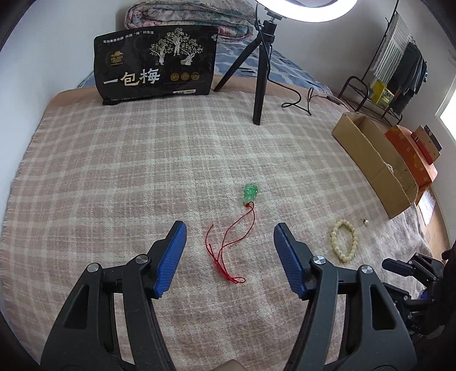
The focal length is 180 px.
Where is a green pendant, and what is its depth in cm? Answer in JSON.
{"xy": [250, 193], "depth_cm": 21.6}
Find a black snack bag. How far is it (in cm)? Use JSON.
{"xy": [155, 63], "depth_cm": 24.7}
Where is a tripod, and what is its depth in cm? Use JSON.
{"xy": [261, 71], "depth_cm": 26.9}
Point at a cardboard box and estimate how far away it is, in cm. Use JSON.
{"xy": [370, 160], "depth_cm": 27.2}
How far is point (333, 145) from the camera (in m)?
0.332
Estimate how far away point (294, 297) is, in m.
0.148
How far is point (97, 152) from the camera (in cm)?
20.0
